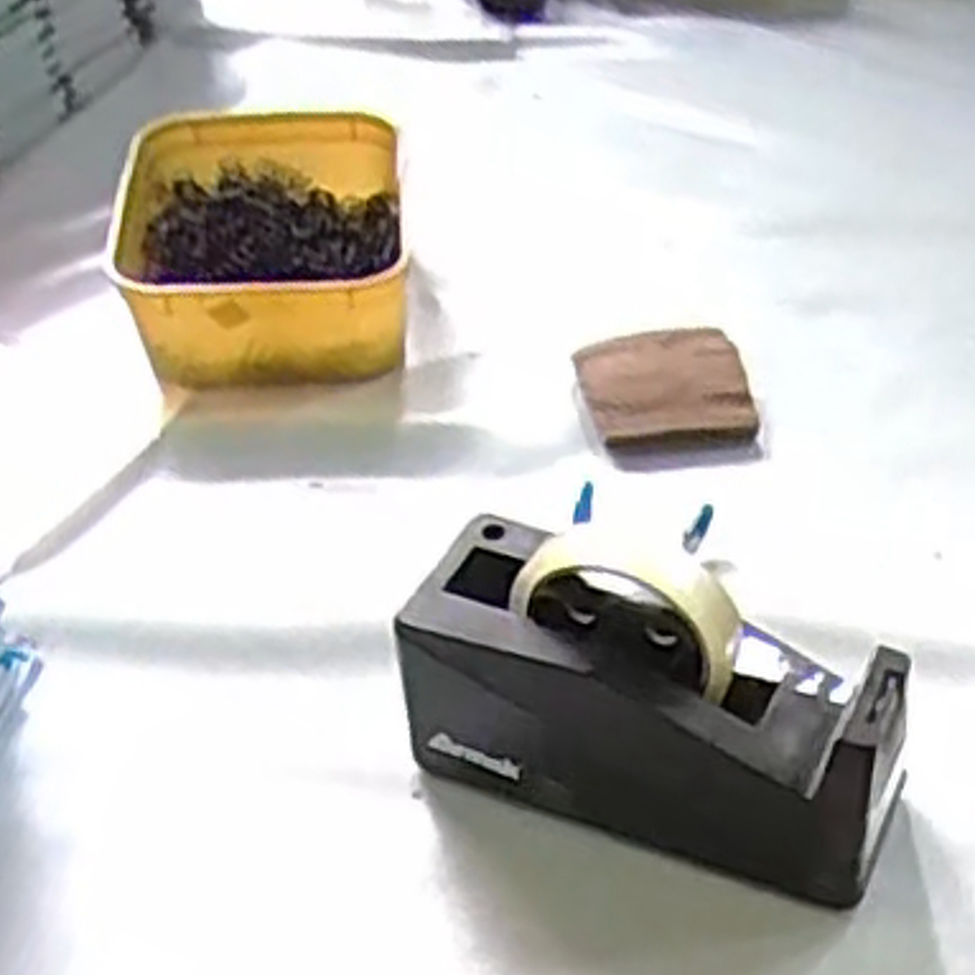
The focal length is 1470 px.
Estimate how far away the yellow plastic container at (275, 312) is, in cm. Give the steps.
Edge pixels: (106, 250), (407, 252)
True size ≈ 18.1 cm
Size in pixels = √((407 − 106)² + (252 − 250)²) = 301 px
Depth = focal length × true size ÷ size in pixels = 1470 × 18.1 ÷ 301 = 88.4 cm
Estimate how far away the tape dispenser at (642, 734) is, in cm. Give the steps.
Edge pixels: (392, 621), (901, 791)
True size ≈ 21.9 cm
Size in pixels = √((901 − 392)² + (791 − 621)²) = 537 px
Depth = focal length × true size ÷ size in pixels = 1470 × 21.9 ÷ 537 = 59.9 cm
